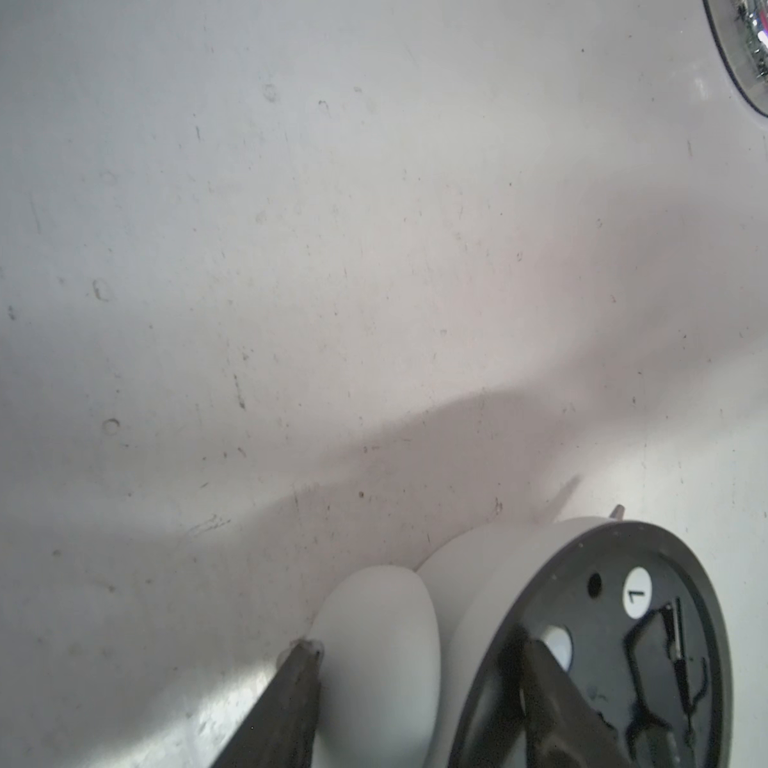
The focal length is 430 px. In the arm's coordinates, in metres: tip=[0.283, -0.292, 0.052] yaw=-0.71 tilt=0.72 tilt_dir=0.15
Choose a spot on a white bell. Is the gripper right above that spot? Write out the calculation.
White bell: at (370, 677)
Going straight down, the gripper lands at: (381, 642)
Gap right in the image ≈ -0.006 m
Gap up in the image ≈ -0.002 m
Image right, in the arm's axes = (cos(yaw), sin(yaw)) = (cos(-0.71), sin(-0.71)) = (0.758, -0.652)
Image up, in the arm's axes = (-sin(yaw), cos(yaw)) = (0.652, 0.758)
Move = gap right × image right + gap up × image up = -0.006 × (0.758, -0.652) + (-0.002) × (0.652, 0.758) = (-0.006, 0.002) m
Goal = tip + move = (0.283, -0.292) + (-0.006, 0.002) = (0.277, -0.290) m
Distance to move = √((-0.006)² + 0.002²) = 0.006 m
Lined up (within 0.02 m)? 0.006 < 0.02, so yes
